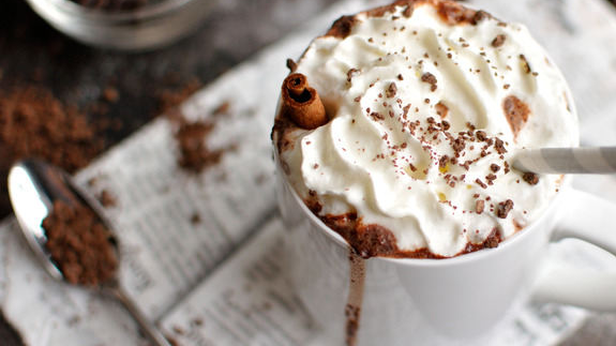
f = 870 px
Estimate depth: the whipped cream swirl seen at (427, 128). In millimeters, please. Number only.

223

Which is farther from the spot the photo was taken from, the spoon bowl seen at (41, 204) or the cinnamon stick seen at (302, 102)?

spoon bowl

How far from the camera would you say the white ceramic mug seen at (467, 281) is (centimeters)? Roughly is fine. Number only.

23

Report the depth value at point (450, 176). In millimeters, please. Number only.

220

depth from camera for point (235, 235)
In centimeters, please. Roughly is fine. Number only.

32

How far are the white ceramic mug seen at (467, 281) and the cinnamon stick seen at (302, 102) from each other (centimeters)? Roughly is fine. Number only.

6

